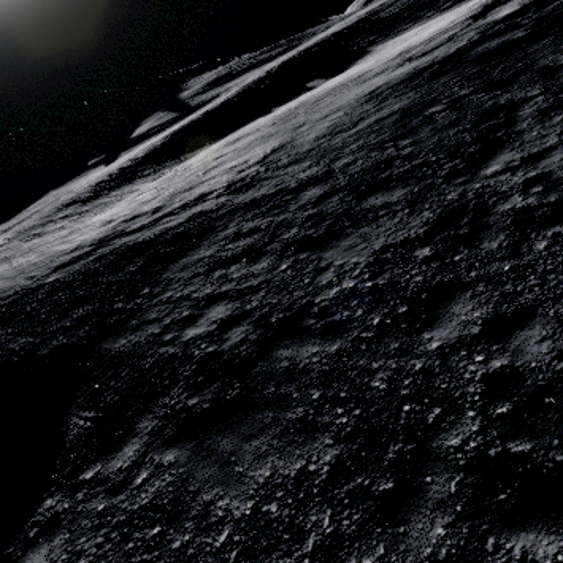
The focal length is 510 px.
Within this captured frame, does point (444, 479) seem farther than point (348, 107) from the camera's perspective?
No

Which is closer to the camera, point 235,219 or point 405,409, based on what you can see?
point 405,409

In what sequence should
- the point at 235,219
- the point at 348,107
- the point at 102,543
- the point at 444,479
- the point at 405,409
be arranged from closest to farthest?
the point at 444,479 < the point at 405,409 < the point at 102,543 < the point at 235,219 < the point at 348,107

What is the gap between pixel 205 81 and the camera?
228ft

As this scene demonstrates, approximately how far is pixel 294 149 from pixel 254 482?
11.3 metres

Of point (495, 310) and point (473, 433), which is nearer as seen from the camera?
point (473, 433)

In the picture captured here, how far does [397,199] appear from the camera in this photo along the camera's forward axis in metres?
9.47

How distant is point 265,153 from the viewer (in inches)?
652

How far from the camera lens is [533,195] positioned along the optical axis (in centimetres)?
764

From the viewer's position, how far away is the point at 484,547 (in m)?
4.29

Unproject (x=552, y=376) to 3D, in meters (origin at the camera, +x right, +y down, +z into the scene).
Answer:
(2.59, 0.87, 5.12)

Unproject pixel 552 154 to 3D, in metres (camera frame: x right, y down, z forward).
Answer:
(4.50, -2.15, 8.38)

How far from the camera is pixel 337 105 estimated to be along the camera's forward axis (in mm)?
17854

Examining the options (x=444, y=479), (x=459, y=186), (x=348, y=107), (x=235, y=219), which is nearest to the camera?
(x=444, y=479)

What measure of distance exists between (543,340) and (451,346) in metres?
0.93

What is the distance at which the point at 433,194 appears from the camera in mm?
9017

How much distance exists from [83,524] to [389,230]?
6.05 metres

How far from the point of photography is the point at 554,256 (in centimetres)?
642

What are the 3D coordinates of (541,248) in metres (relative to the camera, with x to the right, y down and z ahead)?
(3.34, -0.47, 6.64)

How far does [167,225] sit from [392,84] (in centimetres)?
891

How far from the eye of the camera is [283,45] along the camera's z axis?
73757 millimetres

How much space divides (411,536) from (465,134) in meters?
8.44

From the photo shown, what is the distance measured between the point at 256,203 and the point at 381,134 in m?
3.71
